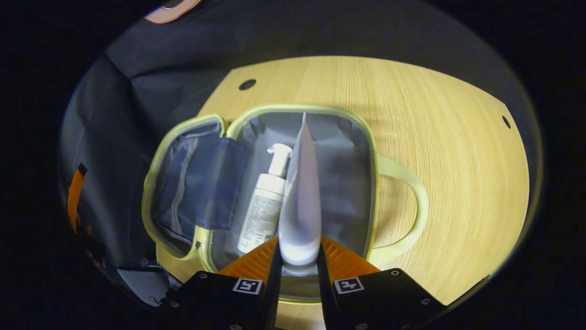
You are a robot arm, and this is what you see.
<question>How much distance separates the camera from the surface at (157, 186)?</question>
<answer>26.6 centimetres</answer>
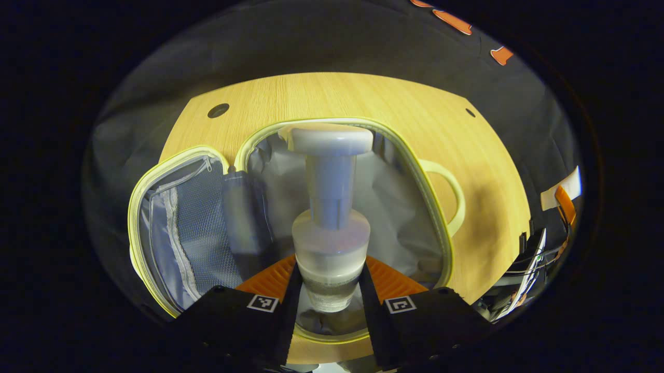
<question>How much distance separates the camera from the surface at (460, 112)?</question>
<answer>43.3 centimetres</answer>
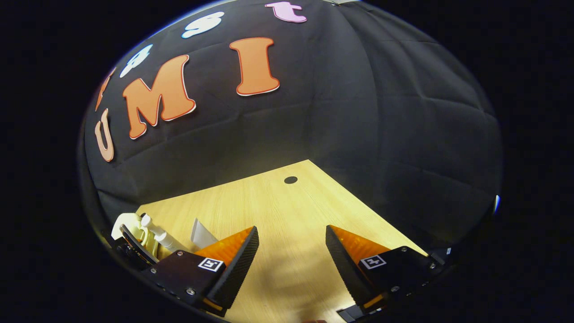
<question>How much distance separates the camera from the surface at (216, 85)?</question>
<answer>39.4 centimetres</answer>
